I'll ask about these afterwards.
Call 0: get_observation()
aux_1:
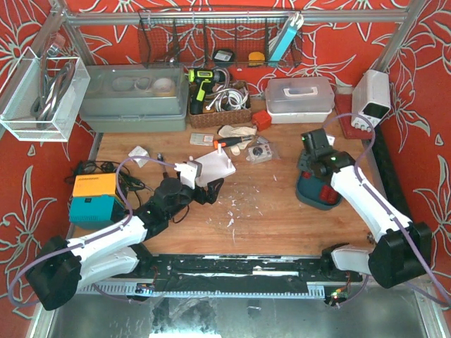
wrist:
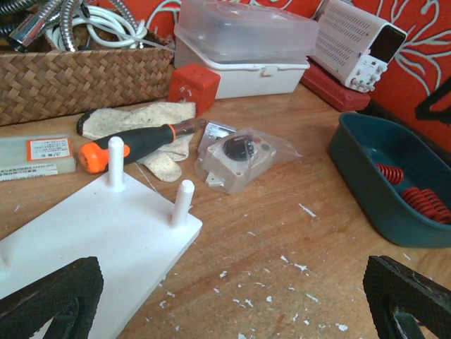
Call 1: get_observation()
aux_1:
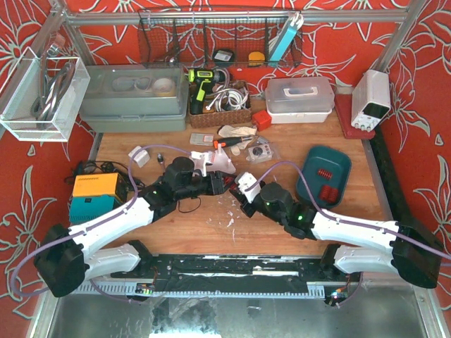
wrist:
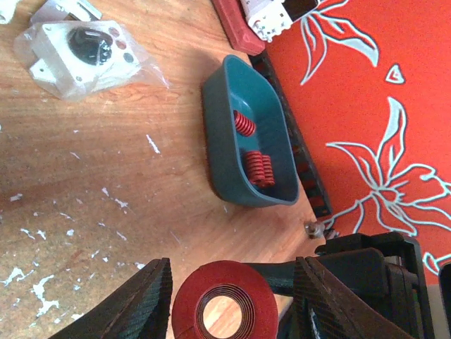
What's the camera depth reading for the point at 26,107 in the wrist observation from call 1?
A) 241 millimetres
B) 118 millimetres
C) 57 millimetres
A
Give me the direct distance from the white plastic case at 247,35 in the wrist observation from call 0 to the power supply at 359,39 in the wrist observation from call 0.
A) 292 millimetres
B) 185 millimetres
A
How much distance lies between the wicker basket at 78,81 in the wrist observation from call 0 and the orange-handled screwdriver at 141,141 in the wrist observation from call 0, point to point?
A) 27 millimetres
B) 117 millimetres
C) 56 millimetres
B
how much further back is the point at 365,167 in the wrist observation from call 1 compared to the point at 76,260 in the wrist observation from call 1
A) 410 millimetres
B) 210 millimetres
A
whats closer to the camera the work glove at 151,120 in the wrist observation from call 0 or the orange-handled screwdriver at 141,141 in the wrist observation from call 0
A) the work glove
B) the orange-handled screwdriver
B
